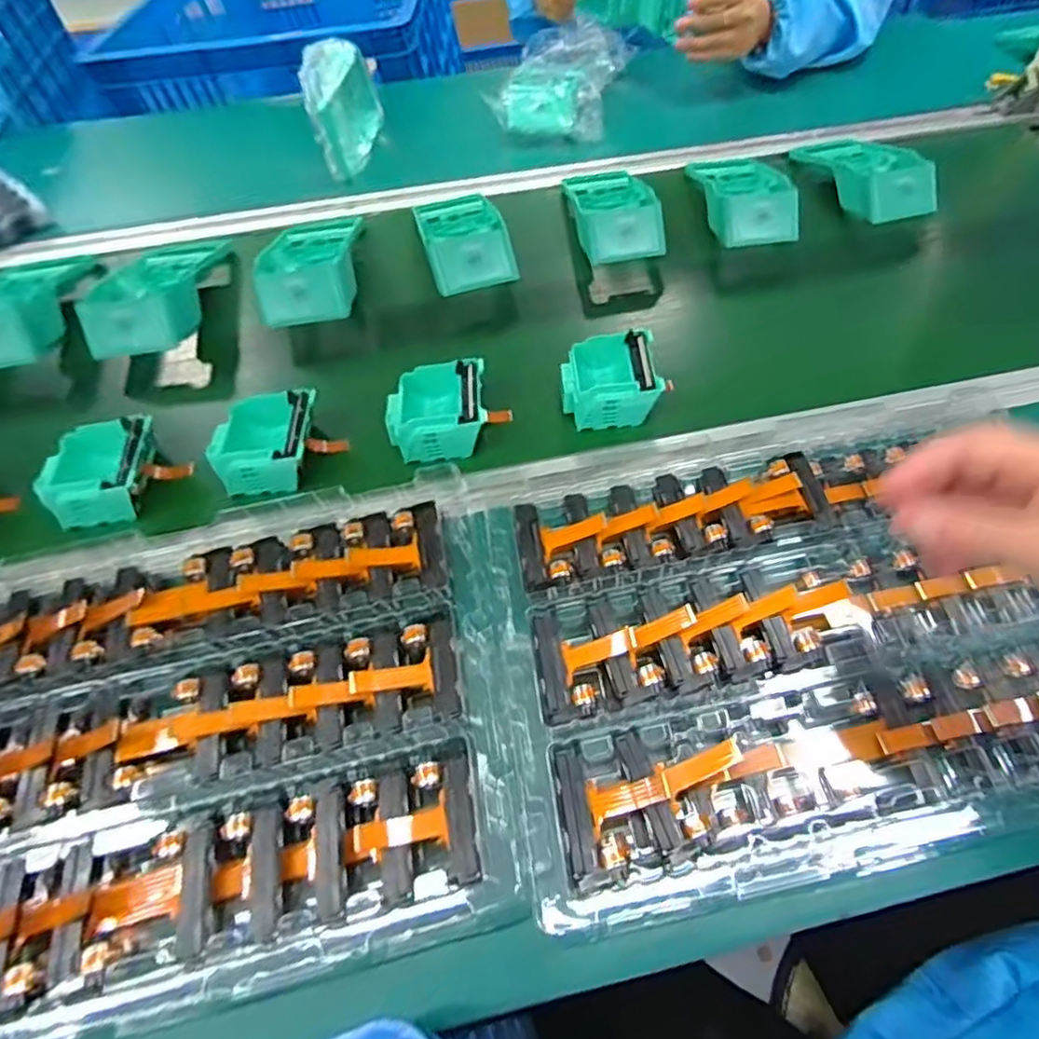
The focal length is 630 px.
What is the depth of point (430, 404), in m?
0.488
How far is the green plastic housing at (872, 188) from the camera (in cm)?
70.4
